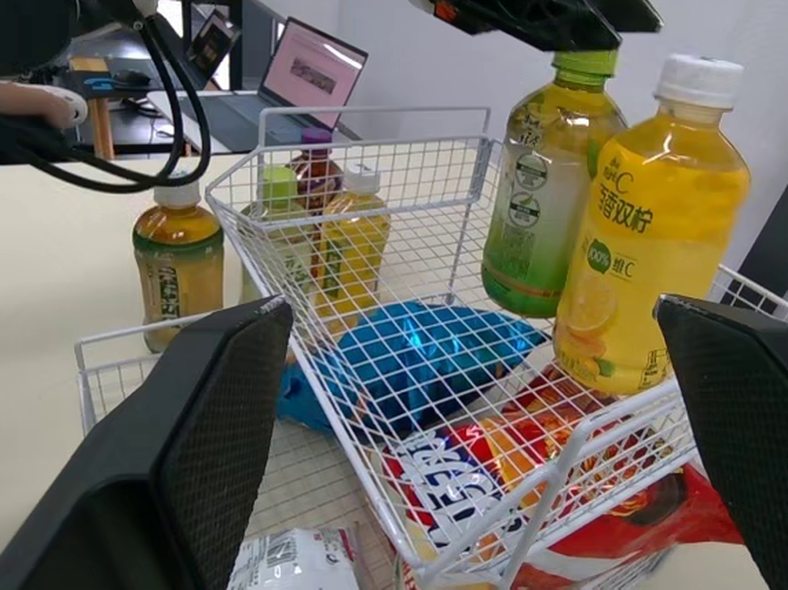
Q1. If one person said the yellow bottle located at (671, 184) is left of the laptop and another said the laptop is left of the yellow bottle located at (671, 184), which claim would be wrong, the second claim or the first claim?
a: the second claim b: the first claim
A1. b: the first claim

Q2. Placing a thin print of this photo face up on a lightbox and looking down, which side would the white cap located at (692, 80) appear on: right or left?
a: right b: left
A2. a: right

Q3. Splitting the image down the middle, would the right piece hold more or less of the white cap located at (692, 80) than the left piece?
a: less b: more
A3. b: more

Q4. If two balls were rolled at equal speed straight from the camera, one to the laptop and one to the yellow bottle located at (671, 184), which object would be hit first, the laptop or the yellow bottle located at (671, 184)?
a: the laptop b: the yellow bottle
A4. b: the yellow bottle

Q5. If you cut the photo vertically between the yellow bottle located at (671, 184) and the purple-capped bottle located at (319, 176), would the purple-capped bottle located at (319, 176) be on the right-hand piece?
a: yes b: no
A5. b: no

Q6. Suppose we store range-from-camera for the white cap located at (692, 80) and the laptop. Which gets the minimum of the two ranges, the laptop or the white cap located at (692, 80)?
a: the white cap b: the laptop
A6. a: the white cap

